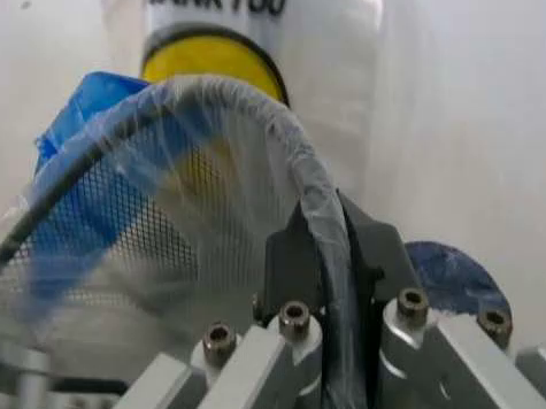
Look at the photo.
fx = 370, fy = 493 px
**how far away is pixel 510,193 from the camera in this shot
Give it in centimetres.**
34.5

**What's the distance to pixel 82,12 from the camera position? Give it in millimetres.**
398

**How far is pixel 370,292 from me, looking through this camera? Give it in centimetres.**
8.7

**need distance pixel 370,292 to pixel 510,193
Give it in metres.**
0.327

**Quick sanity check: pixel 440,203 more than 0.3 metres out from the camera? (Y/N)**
Y.

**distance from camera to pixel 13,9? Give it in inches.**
16.5

